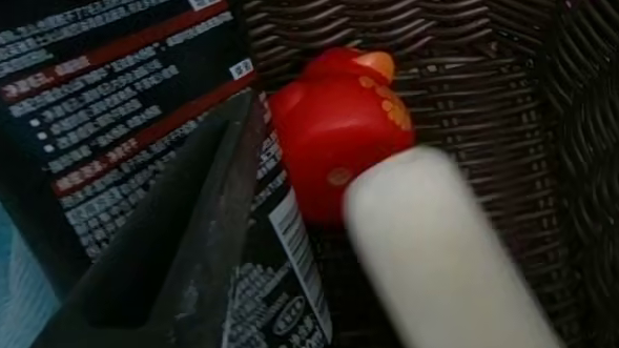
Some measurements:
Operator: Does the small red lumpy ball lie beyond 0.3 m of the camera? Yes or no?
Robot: no
